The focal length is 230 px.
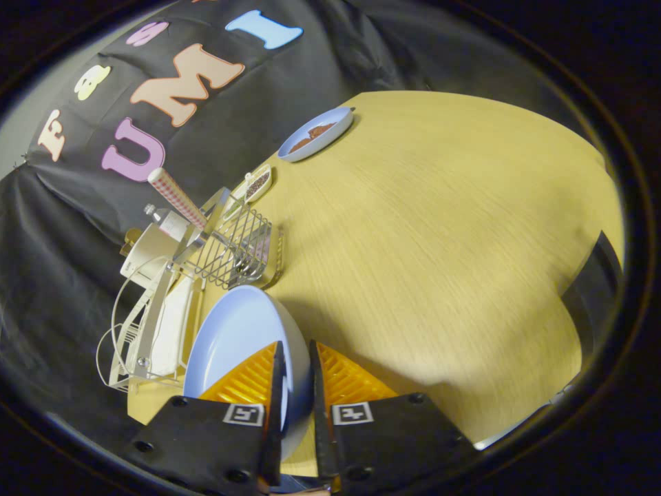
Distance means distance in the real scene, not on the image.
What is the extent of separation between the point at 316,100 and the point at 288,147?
1.059 ft

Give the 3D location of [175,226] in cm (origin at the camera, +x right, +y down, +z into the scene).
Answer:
(-37.1, -6.4, 45.4)

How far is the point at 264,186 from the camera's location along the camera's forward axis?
41.1 centimetres

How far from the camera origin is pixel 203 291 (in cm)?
33.8

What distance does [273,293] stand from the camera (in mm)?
227

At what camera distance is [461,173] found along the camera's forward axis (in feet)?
0.60

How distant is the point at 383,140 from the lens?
11.98 inches

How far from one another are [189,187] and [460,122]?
88.8 centimetres

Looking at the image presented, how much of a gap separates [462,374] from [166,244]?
730 mm

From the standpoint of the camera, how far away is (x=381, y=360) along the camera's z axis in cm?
12.7

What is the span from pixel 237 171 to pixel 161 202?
1.177 feet

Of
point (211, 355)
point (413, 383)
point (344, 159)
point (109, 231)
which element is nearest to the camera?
point (413, 383)

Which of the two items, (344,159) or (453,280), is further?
(344,159)

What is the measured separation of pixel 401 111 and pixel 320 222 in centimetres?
31.3

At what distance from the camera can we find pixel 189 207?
0.506 ft

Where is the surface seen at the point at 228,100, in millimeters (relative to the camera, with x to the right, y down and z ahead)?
(-314, -576, 542)

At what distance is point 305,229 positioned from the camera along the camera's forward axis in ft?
0.88

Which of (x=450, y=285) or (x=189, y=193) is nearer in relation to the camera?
(x=450, y=285)

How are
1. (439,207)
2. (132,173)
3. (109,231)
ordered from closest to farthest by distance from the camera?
(439,207)
(132,173)
(109,231)

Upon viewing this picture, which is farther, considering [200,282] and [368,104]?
[368,104]

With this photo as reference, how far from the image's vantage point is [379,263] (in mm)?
180

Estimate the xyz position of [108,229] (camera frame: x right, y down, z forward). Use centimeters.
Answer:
(-101.2, -11.6, 65.6)

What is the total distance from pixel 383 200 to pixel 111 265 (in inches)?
43.19
